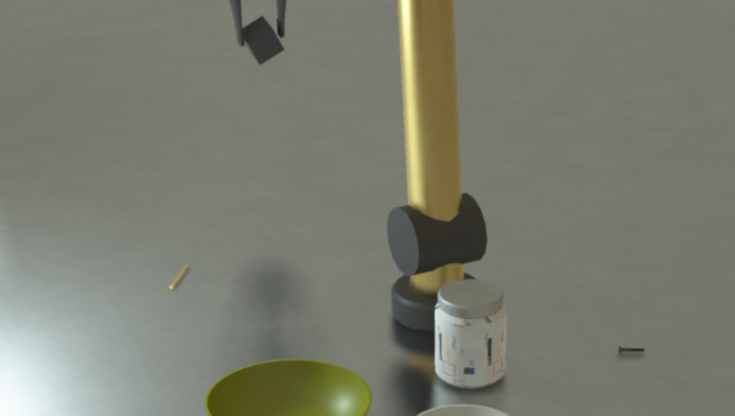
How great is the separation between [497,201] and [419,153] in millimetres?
420

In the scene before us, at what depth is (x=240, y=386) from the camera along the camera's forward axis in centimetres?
209.4

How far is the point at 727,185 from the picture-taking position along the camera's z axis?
264.9 centimetres

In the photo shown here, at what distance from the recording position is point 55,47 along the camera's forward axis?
10.598 ft

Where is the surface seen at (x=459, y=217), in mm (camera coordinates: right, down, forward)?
(106, 10, 2246)

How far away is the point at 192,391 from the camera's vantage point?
2.151 m

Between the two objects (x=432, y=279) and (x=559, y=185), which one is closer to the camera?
(x=432, y=279)

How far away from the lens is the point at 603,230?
2.524 m

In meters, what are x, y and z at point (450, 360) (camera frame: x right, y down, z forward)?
(0.091, 0.166, 2.134)

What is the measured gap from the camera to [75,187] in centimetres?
268.3

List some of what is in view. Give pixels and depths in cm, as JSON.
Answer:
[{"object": "cube", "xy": [262, 40], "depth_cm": 263.9}]

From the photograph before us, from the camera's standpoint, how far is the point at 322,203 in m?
2.619

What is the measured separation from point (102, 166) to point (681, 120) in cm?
85.0

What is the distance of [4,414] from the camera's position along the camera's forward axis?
83.10 inches

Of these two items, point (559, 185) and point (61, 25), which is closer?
point (559, 185)

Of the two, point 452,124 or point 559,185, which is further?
point 559,185

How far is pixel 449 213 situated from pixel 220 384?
34.9 cm

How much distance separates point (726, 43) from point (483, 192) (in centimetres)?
73.7
